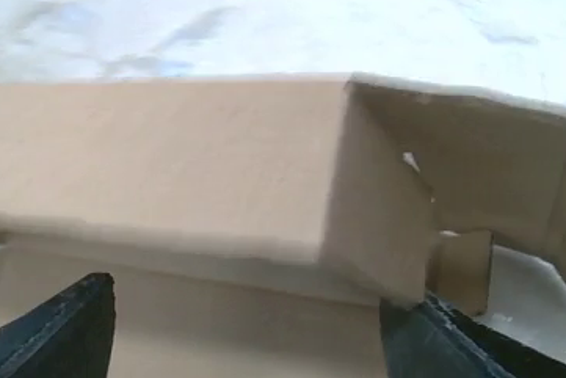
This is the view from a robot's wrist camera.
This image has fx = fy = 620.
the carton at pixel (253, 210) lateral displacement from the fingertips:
right by 0.002 meters
